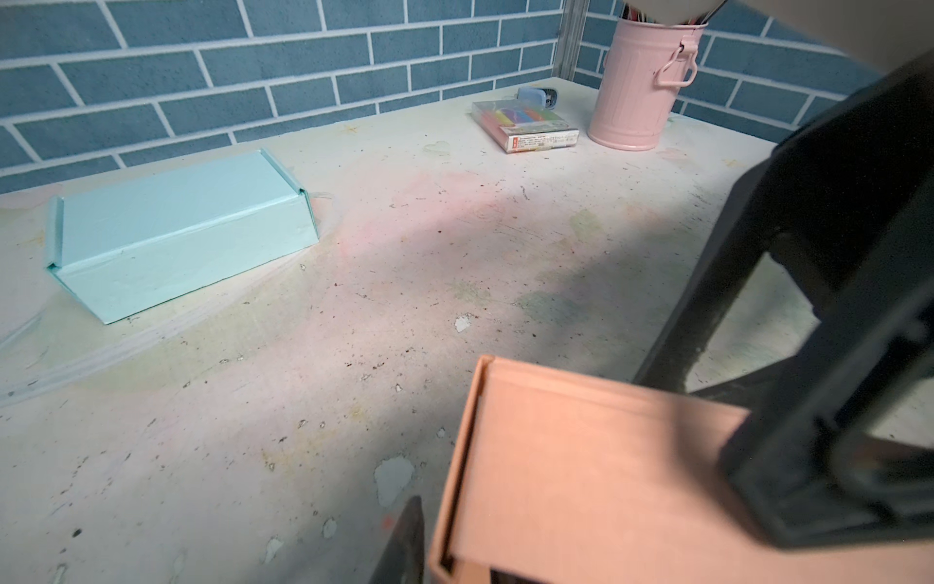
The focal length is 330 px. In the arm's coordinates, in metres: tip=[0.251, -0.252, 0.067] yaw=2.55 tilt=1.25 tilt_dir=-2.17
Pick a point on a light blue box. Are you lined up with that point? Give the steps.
Light blue box: at (151, 238)
Spot straight below the gripper: (451, 509)
Gap right in the picture ≈ -0.194 m
Gap up in the picture ≈ 0.156 m
Picture right, in the arm's axes = (cos(yaw), sin(yaw)) = (cos(2.55), sin(2.55)) = (-0.830, 0.558)
Picture up, in the arm's axes = (-sin(yaw), cos(yaw)) = (-0.558, -0.830)
Move = gap right × picture right + gap up × picture up = -0.194 × (-0.830, 0.558) + 0.156 × (-0.558, -0.830) = (0.074, -0.238) m
New position = tip + move = (0.251, -0.252) + (0.074, -0.238) = (0.325, -0.490) m
Length of the move = √(0.074² + (-0.238)²) = 0.249 m
Lined up (within 0.02 m)? 0.249 ≥ 0.02, so no
